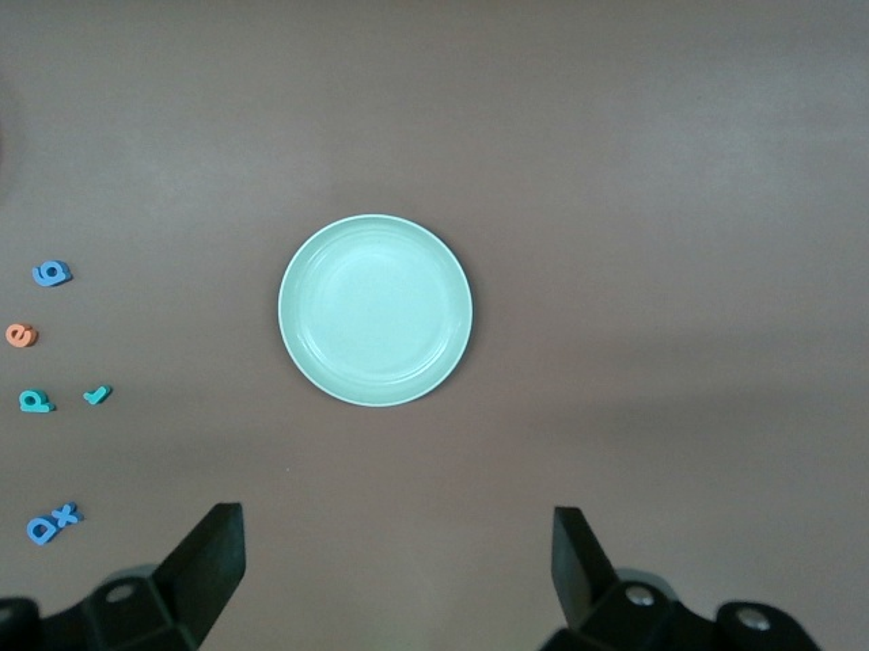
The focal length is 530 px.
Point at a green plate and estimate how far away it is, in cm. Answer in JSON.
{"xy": [374, 311], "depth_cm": 55.6}
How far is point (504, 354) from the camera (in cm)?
56.9
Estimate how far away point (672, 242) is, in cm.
54.7
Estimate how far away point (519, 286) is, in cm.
55.7
